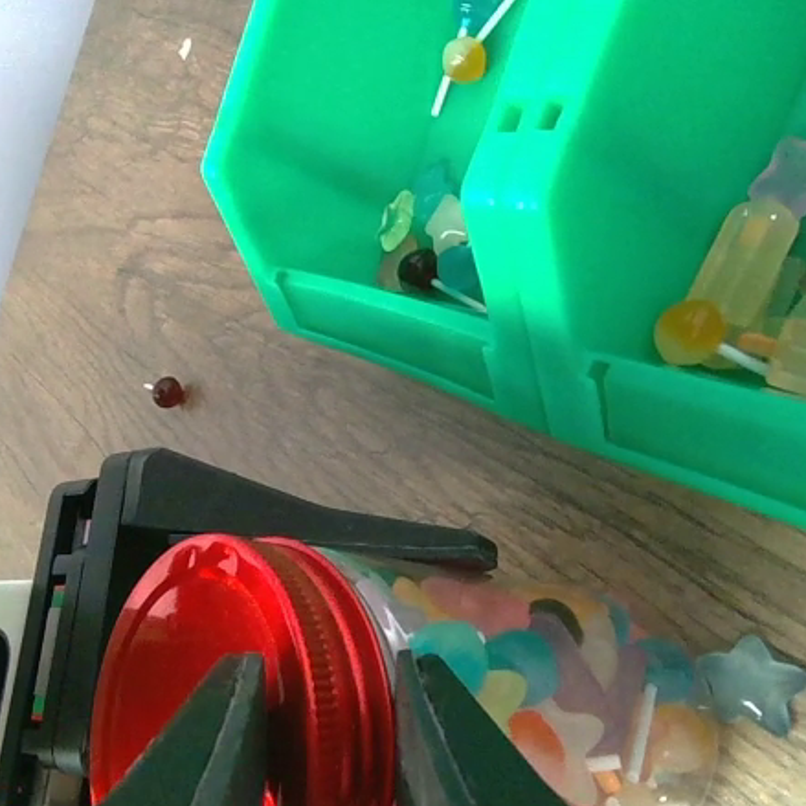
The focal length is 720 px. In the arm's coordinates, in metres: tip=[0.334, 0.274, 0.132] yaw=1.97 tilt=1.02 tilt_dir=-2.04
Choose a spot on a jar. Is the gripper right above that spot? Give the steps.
Jar: pixel (597, 698)
Spot straight below the gripper: (329, 695)
Offset right in the picture ≈ 0.005 m
Offset up in the picture ≈ -0.003 m
Picture right, in the arm's axes = (cos(yaw), sin(yaw)) = (cos(1.97), sin(1.97)) = (-0.389, 0.921)
Picture up, in the arm's axes = (-sin(yaw), cos(yaw)) = (-0.921, -0.389)
Move = offset right × picture right + offset up × picture up = 0.005 × (-0.389, 0.921) + (-0.003) × (-0.921, -0.389) = (0.001, 0.006) m
Target = tip + move = (0.334, 0.274) + (0.001, 0.006) = (0.335, 0.280) m
Length of the move = √(0.001² + 0.006²) = 0.006 m
Lined up (within 0.02 m)? 0.006 < 0.02, so yes
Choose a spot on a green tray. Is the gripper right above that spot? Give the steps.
Green tray: pixel (625, 116)
Spot straight below the gripper: (329, 695)
Offset right in the picture ≈ 0.029 m
Offset up in the picture ≈ 0.103 m
Picture right, in the arm's axes = (cos(yaw), sin(yaw)) = (cos(1.97), sin(1.97)) = (-0.389, 0.921)
Picture up, in the arm's axes = (-sin(yaw), cos(yaw)) = (-0.921, -0.389)
Move = offset right × picture right + offset up × picture up = 0.029 × (-0.389, 0.921) + 0.103 × (-0.921, -0.389) = (-0.106, -0.013) m
Target = tip + move = (0.334, 0.274) + (-0.106, -0.013) = (0.228, 0.261) m
Length of the move = √((-0.106)² + (-0.013)²) = 0.107 m
Lined up (within 0.02 m)? 0.107 ≥ 0.02, so no
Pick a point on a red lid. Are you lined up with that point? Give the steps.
Red lid: pixel (221, 593)
Spot straight below the gripper: (329, 695)
Offset right in the picture ≈ -0.019 m
Offset up in the picture ≈ 0.014 m
Picture right, in the arm's axes = (cos(yaw), sin(yaw)) = (cos(1.97), sin(1.97)) = (-0.389, 0.921)
Picture up, in the arm's axes = (-sin(yaw), cos(yaw)) = (-0.921, -0.389)
Move = offset right × picture right + offset up × picture up = -0.019 × (-0.389, 0.921) + 0.014 × (-0.921, -0.389) = (-0.006, -0.023) m
Target = tip + move = (0.334, 0.274) + (-0.006, -0.023) = (0.328, 0.251) m
Length of the move = √((-0.006)² + (-0.023)²) = 0.024 m
Lined up (within 0.02 m)? 0.024 ≥ 0.02, so no
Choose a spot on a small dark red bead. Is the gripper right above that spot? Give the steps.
Small dark red bead: pixel (167, 391)
Spot straight below the gripper: (329, 695)
Offset right in the picture ≈ -0.225 m
Offset up in the picture ≈ 0.124 m
Picture right, in the arm's axes = (cos(yaw), sin(yaw)) = (cos(1.97), sin(1.97)) = (-0.389, 0.921)
Picture up, in the arm's axes = (-sin(yaw), cos(yaw)) = (-0.921, -0.389)
Move = offset right × picture right + offset up × picture up = -0.225 × (-0.389, 0.921) + 0.124 × (-0.921, -0.389) = (-0.027, -0.255) m
Target = tip + move = (0.334, 0.274) + (-0.027, -0.255) = (0.307, 0.019) m
Length of the move = √((-0.027)² + (-0.255)²) = 0.256 m
Lined up (within 0.02 m)? 0.256 ≥ 0.02, so no
